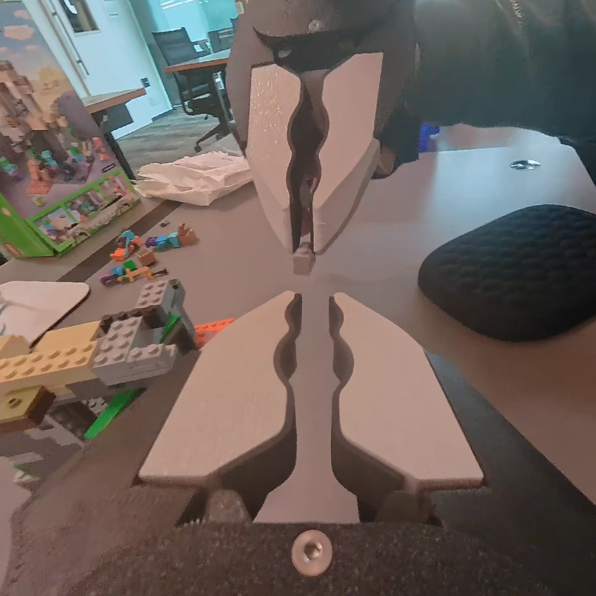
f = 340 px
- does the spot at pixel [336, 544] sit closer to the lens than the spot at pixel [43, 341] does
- Yes.
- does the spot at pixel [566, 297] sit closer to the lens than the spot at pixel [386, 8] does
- No.
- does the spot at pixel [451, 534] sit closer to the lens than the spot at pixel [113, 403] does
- Yes.
